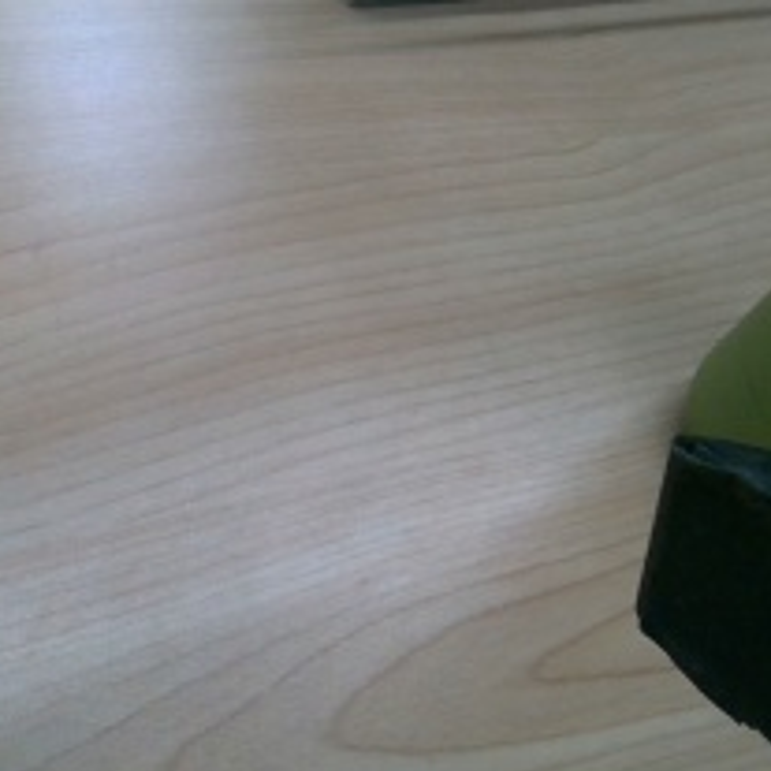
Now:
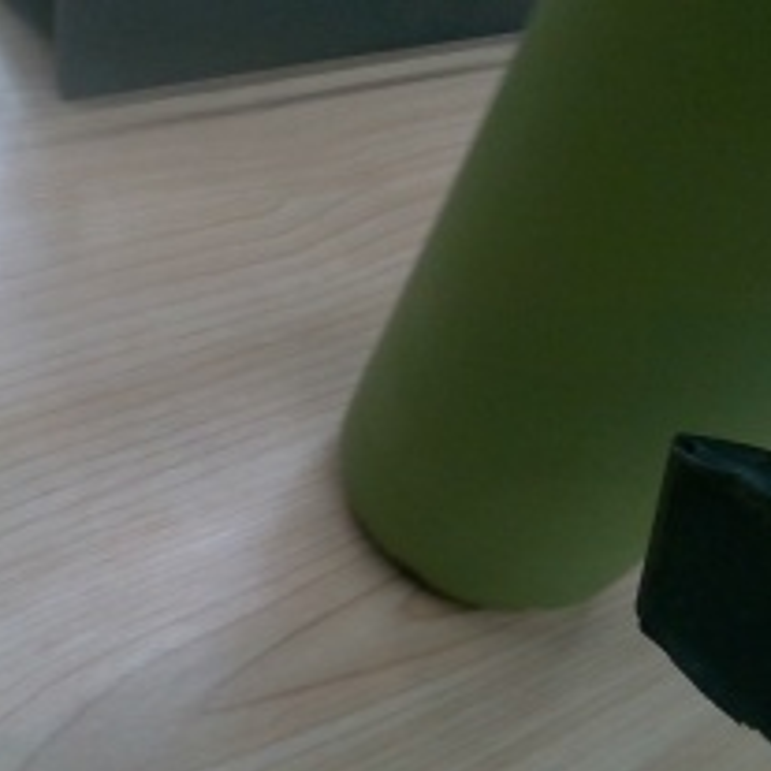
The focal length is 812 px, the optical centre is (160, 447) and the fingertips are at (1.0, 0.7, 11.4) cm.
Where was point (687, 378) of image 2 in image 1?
out of view
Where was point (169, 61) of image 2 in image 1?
out of view
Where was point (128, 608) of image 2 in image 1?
[451, 555]
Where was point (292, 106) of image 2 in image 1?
[602, 35]
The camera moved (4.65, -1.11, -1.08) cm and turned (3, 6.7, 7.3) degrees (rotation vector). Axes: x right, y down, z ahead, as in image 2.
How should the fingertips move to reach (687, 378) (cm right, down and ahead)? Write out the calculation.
Same point in image 1: out of view, so can't triangulate
Depth ≈ 12.0 cm
Right of the camera = (x - centre x) * depth / focal length = (687 - 160) * 12.0 / 812 = 7.8 cm
Down from the camera = (y - centre y) * depth / focal length = (378 - 447) * 12.0 / 812 = -1.0 cm
Offset = (right, down, depth) - fingertips = (7.8, -1.0, 12.0) - (1.0, 0.7, 11.4) = (6.8, -1.7, 0.6) cm
Between the fingers? no
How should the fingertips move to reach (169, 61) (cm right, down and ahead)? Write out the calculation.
Same point in image 1: out of view, so can't triangulate
Depth ≈ 27.9 cm
Right of the camera = (x - centre x) * depth / focal length = (169 - 160) * 27.9 / 812 = 0.3 cm
Down from the camera = (y - centre y) * depth / focal length = (61 - 447) * 27.9 / 812 = -13.3 cm
Offset = (right, down, depth) - fingertips = (0.3, -13.3, 27.9) - (1.0, 0.7, 11.4) = (-0.7, -14.0, 16.5) cm
Between the fingers? no
